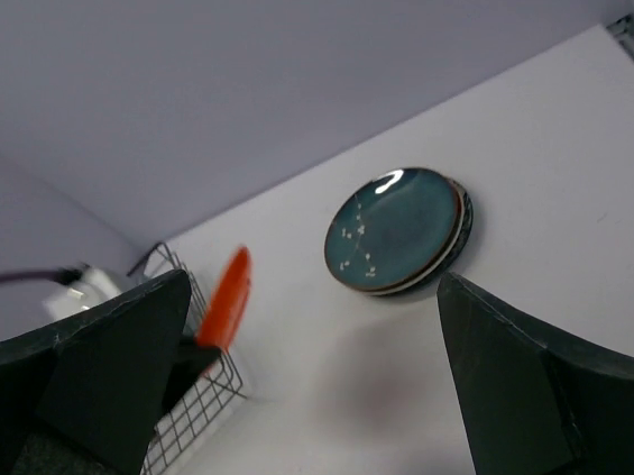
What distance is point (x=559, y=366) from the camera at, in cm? Seen from the camera, point (x=559, y=366) lies at a depth of 7.2 centimetres.
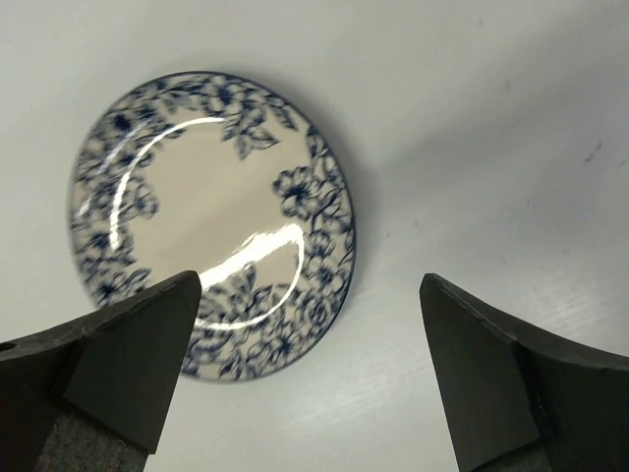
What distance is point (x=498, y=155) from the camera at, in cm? Seen from the camera, point (x=498, y=155) lies at a depth of 23.9 centimetres.
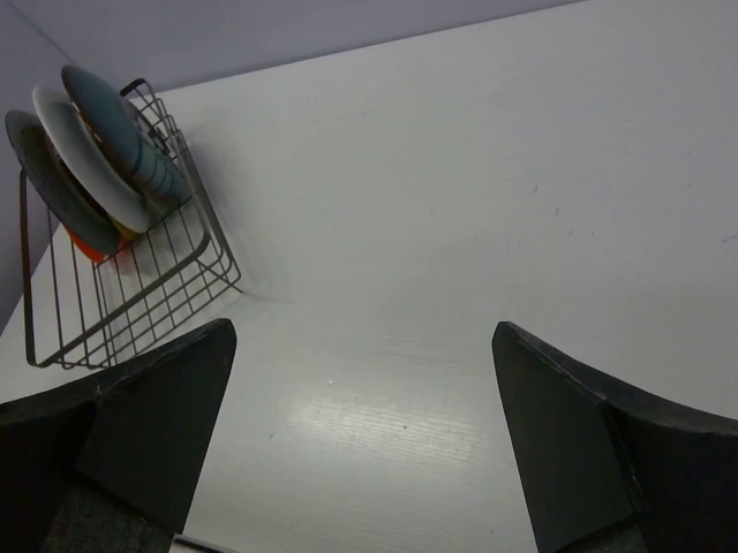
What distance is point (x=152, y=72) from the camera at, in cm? Seen from the camera, point (x=152, y=72) lies at a depth of 86.4 centimetres.
